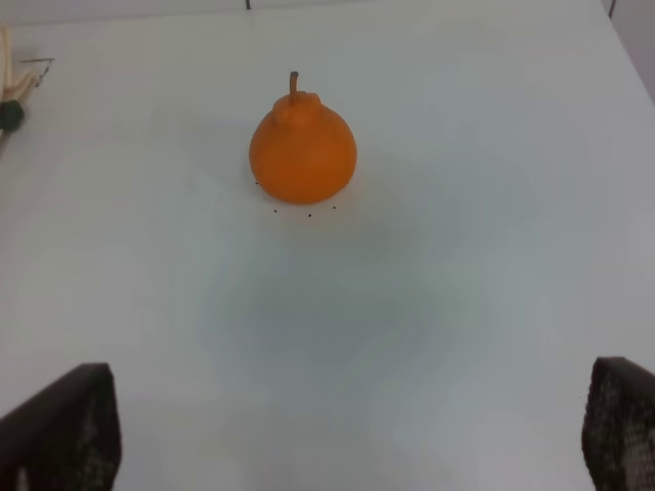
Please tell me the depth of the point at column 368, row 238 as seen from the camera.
Estimated at 0.448 metres.

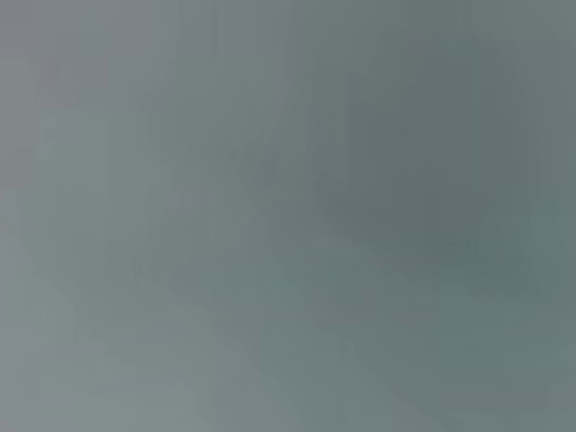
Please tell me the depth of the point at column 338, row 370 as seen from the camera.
Estimated at 0.242 metres.

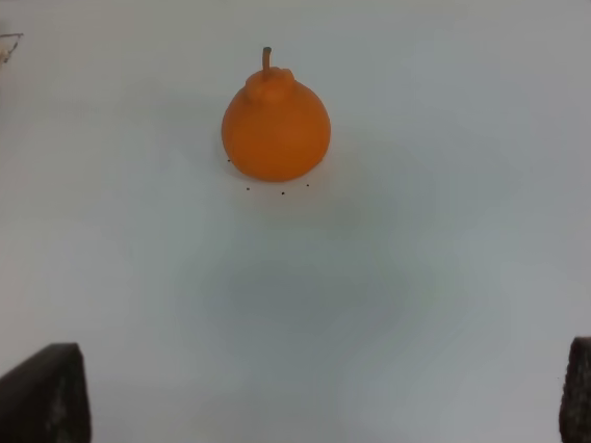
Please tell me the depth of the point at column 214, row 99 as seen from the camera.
Estimated at 0.554 metres.

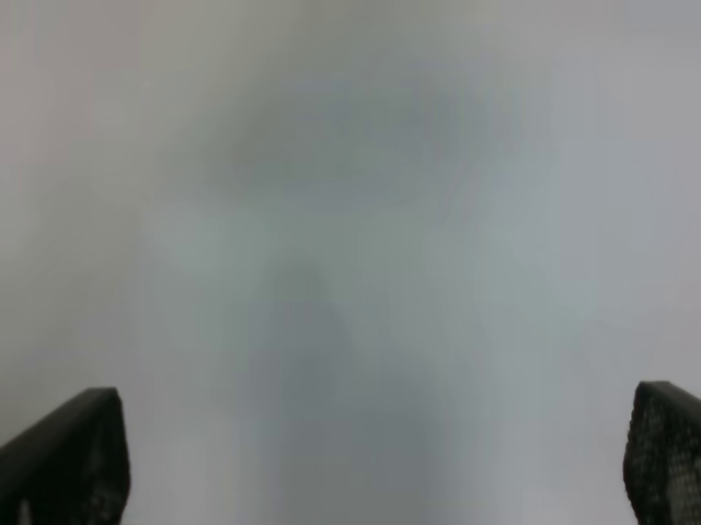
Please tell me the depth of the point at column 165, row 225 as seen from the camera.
Estimated at 0.306 metres.

